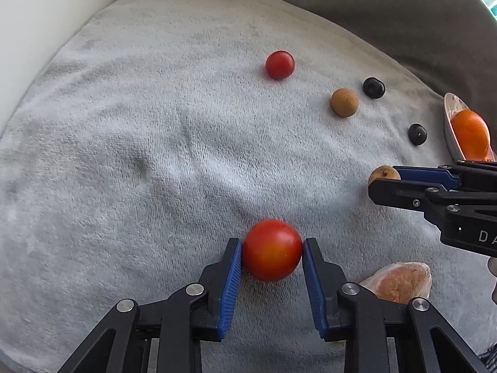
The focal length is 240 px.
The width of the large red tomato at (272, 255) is 3.0 cm.
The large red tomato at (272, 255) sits 10.7 cm from the camera.
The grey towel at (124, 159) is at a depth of 12.4 cm.
